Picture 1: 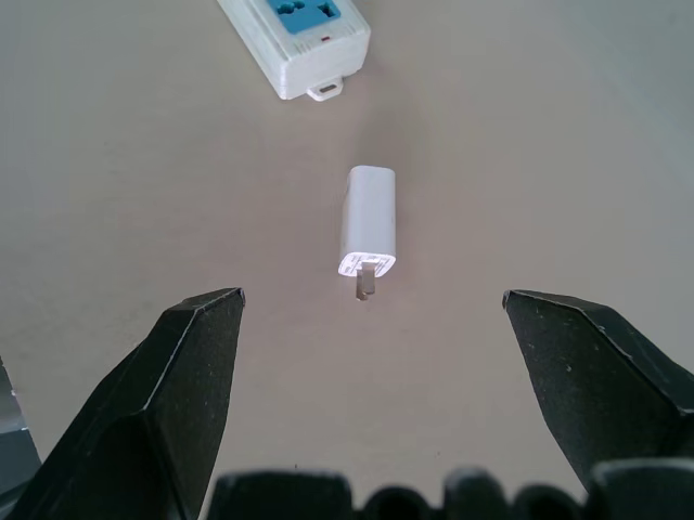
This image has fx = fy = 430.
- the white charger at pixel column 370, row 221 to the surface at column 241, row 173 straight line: 7.8cm
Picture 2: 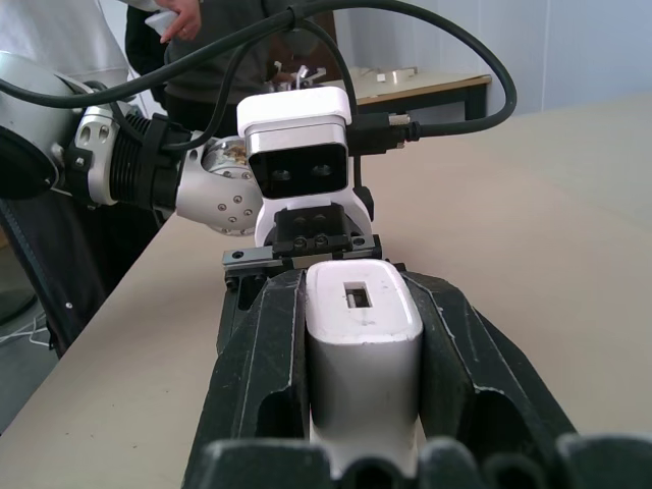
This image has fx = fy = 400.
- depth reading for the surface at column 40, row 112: 22.5cm
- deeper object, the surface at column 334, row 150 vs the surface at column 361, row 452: the surface at column 334, row 150
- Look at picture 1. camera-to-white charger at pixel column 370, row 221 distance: 21.3cm
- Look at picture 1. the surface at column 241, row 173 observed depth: 23.5cm
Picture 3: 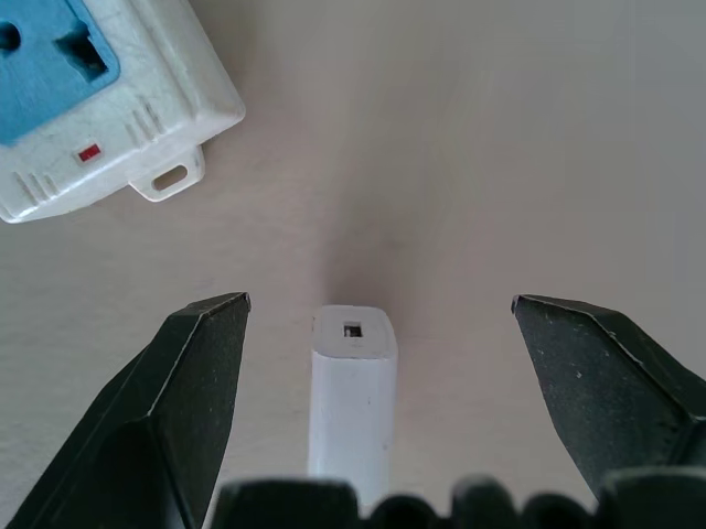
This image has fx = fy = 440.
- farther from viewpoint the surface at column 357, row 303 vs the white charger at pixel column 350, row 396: the surface at column 357, row 303
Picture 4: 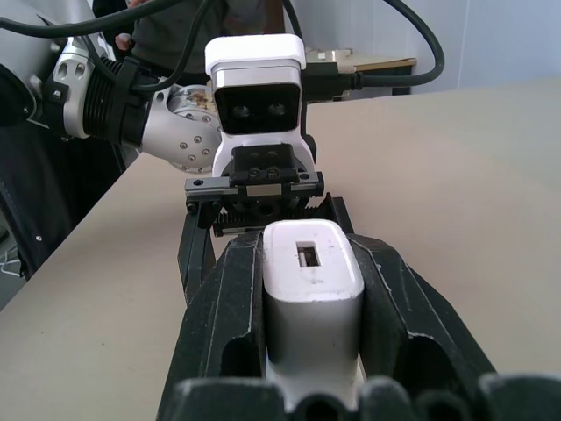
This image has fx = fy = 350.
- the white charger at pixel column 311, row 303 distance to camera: 7.1cm
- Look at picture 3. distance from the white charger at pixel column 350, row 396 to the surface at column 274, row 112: 8.6cm
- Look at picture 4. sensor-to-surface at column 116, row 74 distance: 24.1cm
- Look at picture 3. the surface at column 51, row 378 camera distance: 15.0cm
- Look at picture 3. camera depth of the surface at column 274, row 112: 13.2cm
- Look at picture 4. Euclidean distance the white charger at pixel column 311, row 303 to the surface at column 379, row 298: 1.3cm
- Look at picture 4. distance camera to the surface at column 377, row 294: 6.8cm
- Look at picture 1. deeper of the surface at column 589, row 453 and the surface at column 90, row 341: the surface at column 90, row 341
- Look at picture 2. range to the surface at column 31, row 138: 22.0cm
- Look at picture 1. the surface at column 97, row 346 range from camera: 19.5cm
